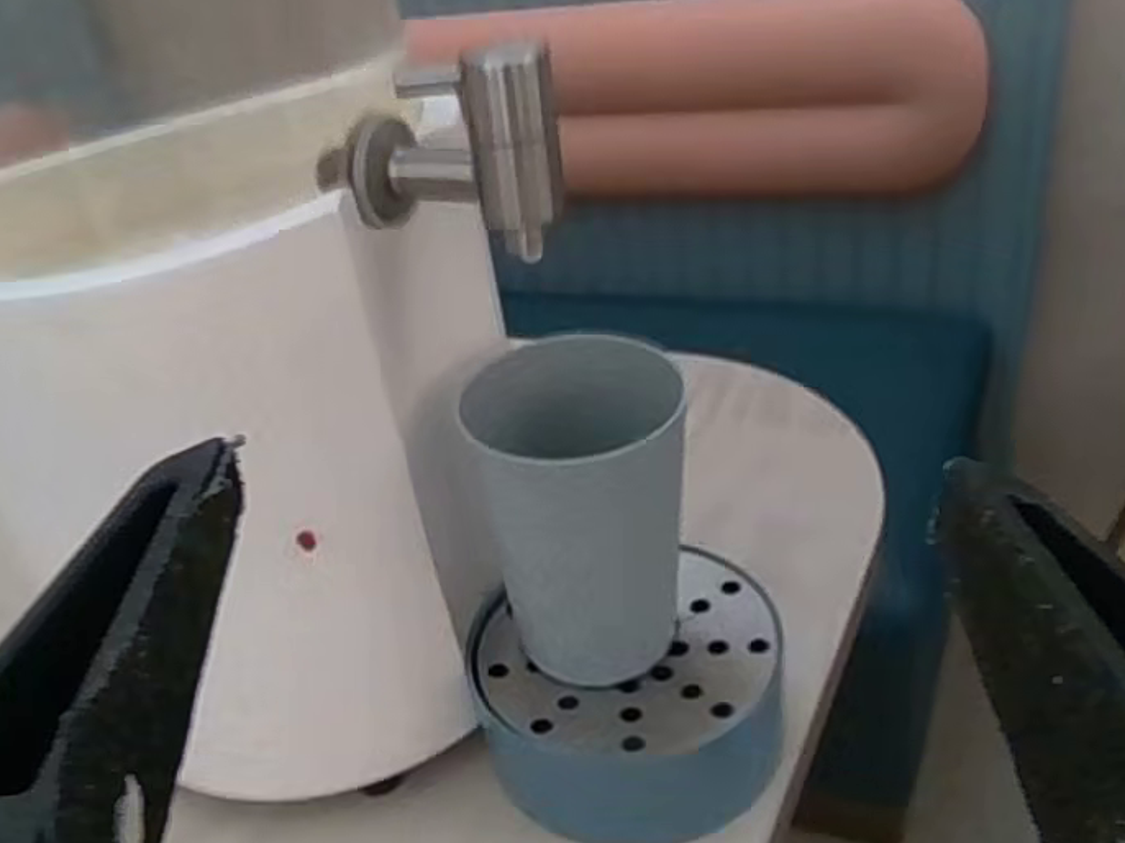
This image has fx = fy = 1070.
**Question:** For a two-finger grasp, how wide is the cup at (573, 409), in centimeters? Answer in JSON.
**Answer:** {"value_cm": 6}

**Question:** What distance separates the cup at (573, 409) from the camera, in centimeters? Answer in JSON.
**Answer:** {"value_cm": 39}

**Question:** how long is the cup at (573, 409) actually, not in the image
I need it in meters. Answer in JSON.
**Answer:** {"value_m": 0.13}

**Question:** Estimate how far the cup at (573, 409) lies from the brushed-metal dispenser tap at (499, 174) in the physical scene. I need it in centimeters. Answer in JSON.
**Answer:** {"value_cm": 10}

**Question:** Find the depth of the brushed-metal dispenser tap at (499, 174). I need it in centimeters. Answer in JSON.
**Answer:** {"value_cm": 31}

